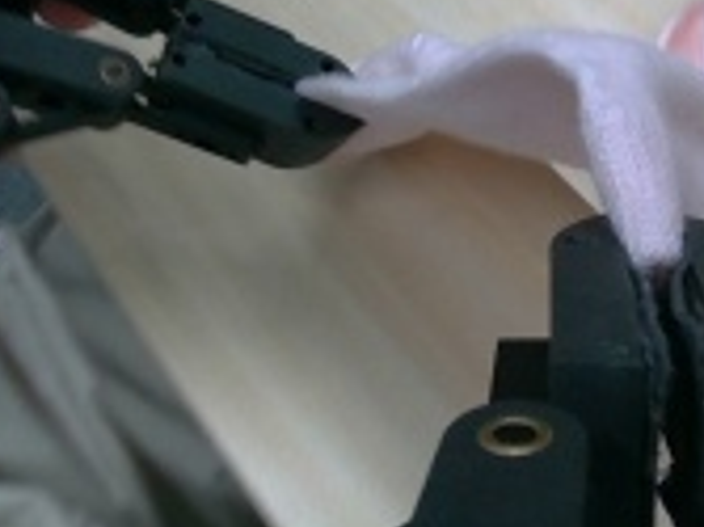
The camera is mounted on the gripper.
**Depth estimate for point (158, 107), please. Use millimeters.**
About 189 mm from the camera.

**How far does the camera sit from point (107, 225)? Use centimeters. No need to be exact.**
About 25 cm from the camera.

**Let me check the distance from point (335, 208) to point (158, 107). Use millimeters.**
About 59 mm.

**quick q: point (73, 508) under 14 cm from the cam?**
no

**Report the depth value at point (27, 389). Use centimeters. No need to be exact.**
Its depth is about 30 cm.

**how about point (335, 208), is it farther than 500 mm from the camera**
no

